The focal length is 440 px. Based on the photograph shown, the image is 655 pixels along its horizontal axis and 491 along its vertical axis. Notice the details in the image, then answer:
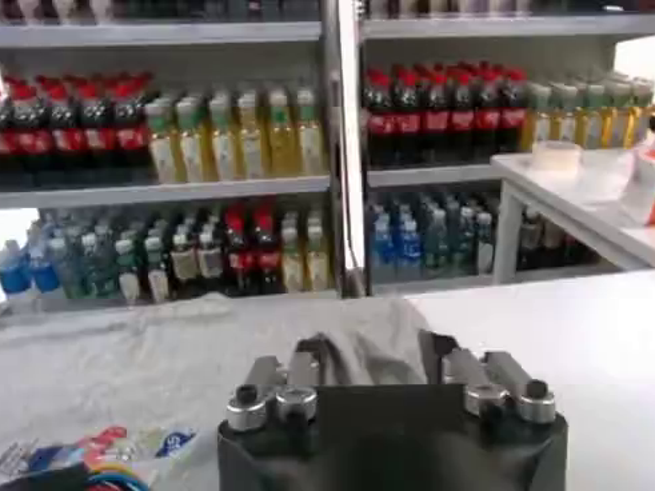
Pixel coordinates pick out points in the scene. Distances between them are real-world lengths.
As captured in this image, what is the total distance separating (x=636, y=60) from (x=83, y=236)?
1.763m

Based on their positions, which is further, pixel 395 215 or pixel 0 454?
pixel 395 215

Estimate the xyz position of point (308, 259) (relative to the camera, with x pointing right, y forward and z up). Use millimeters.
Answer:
(-48, 1234, -39)

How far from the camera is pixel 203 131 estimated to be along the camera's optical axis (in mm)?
1129

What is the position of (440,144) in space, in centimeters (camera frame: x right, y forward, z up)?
(30.5, 116.4, 26.9)

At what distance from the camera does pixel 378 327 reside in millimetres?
397

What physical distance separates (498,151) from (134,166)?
3.115 feet

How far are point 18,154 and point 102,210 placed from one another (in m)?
0.295

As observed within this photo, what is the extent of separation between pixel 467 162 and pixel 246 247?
63.7 cm

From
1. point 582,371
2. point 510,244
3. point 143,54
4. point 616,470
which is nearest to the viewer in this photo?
point 616,470

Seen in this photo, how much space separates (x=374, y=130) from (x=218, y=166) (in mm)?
404

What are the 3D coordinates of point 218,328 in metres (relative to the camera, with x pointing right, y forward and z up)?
(-0.099, 0.413, -0.076)

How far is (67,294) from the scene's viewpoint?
123.6 centimetres

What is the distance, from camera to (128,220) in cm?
135.8

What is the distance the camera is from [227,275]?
1.256 meters

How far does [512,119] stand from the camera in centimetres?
113.1

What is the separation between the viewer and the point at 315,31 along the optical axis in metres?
1.050

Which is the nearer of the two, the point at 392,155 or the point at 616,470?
the point at 616,470

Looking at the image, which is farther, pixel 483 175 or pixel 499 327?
pixel 483 175

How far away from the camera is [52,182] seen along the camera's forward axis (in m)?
1.138

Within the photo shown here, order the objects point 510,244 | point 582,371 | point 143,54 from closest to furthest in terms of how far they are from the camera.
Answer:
point 582,371 → point 510,244 → point 143,54

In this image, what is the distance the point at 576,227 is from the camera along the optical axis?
0.718m

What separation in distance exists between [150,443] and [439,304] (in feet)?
0.892
